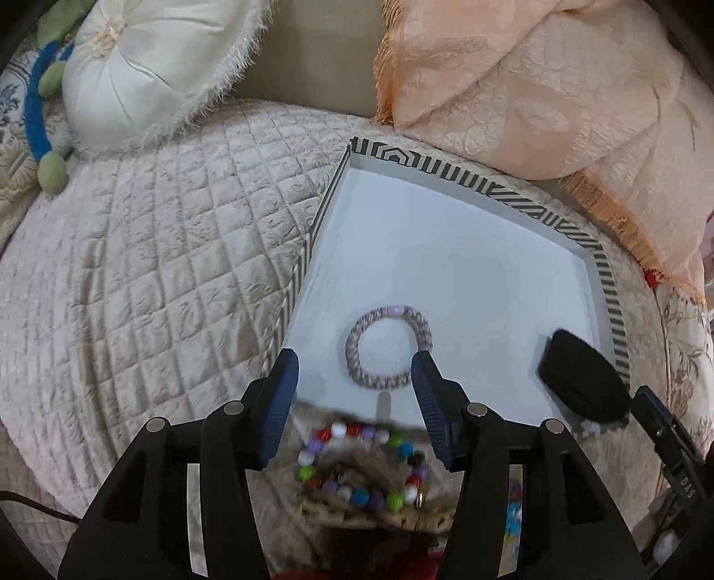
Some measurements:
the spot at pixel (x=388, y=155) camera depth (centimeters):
23.8
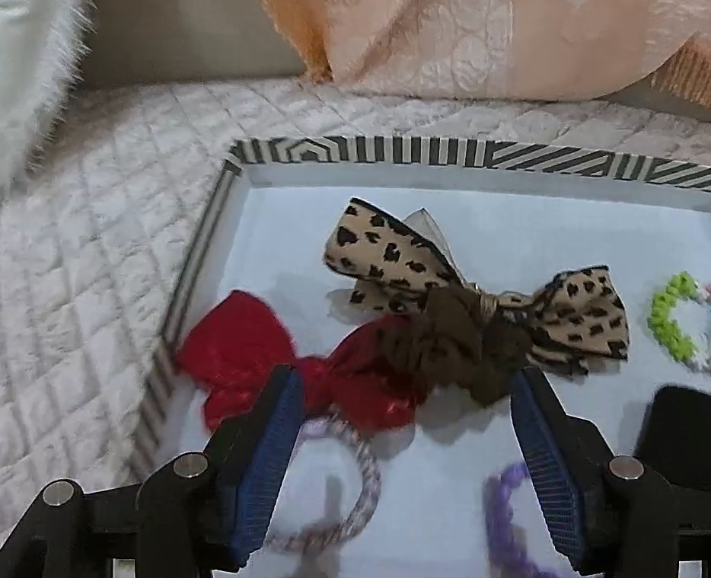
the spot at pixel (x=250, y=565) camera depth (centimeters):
16.7
